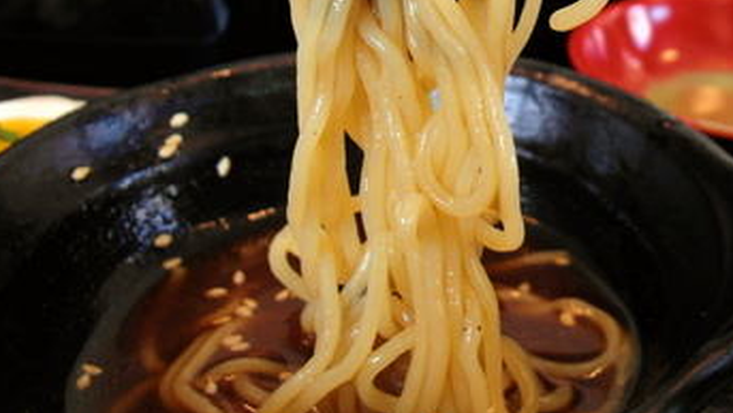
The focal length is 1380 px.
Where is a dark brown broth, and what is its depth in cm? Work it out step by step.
Pixel: (274, 332)
Edges: (73, 379), (629, 319)
Span in the image = √((629 − 73)² + (379 − 319)²) = 559 px
True span ≈ 10.6 cm
Distance = focal length × true span / span in the image = 1380 × 10.6 / 559 = 26.2 cm
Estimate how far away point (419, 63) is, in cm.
24.4
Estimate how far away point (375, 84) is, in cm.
24.5
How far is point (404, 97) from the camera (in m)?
0.245
